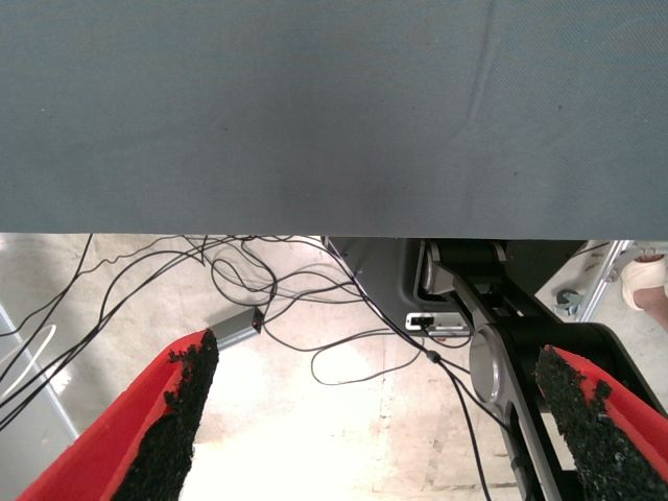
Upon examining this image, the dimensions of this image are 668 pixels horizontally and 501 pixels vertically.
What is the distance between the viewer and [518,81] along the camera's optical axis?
197 millimetres

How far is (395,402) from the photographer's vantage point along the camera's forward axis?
5.407ft

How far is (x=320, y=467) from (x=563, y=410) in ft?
6.87

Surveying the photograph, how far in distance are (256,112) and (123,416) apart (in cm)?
16.7

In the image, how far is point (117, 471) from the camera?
58 mm

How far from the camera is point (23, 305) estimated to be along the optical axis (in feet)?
4.17

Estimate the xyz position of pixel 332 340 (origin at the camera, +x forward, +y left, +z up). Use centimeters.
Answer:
(144.2, 3.1, -30.5)

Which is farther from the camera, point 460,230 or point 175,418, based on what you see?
point 460,230

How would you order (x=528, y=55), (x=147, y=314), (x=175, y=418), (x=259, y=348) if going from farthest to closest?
(x=259, y=348) → (x=147, y=314) → (x=528, y=55) → (x=175, y=418)

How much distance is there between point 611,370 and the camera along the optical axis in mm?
497

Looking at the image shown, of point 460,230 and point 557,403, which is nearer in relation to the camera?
point 557,403

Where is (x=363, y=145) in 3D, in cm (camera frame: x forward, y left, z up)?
(21.3, -1.2, 5.7)

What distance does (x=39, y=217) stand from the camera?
23.4cm

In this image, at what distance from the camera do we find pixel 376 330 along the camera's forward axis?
141.3 cm

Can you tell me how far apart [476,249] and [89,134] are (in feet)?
2.53

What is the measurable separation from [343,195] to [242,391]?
5.043 feet

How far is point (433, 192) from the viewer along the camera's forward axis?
22.9 centimetres

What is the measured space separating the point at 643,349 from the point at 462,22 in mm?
1719

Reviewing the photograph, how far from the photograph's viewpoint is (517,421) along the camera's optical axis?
1.580 feet

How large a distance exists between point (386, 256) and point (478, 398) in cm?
40.3

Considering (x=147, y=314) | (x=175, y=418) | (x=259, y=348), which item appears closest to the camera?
(x=175, y=418)

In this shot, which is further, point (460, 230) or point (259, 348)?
point (259, 348)

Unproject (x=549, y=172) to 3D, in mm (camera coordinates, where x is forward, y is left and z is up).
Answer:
(224, -116, 45)
